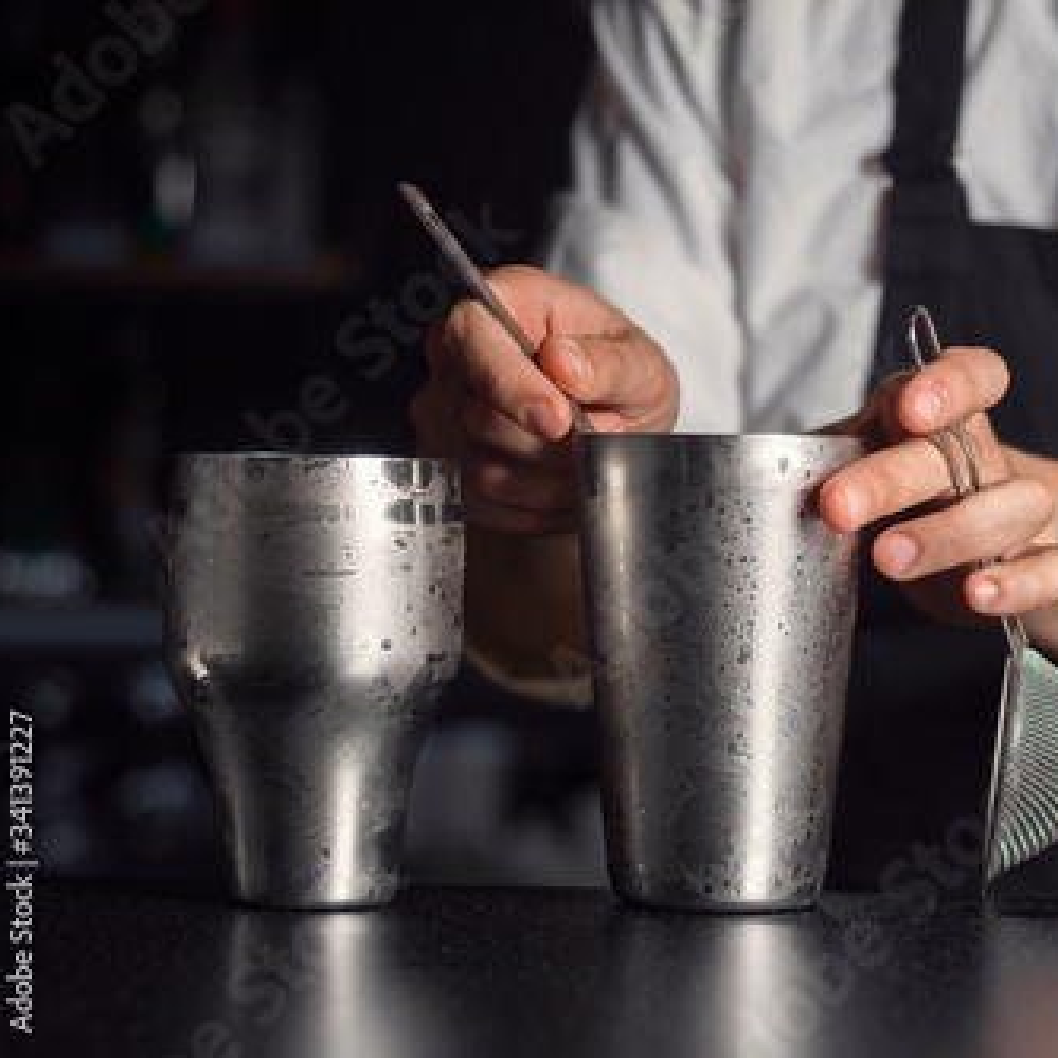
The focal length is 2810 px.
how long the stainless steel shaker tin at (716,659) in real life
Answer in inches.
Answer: 6.1in.
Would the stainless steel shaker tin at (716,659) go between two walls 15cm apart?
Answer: Yes.
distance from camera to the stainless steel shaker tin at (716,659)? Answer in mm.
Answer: 925mm.
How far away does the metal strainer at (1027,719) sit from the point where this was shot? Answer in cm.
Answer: 96.7cm.
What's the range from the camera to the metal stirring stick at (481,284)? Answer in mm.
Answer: 988mm.
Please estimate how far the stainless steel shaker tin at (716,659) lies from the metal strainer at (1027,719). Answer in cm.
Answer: 11.6cm.
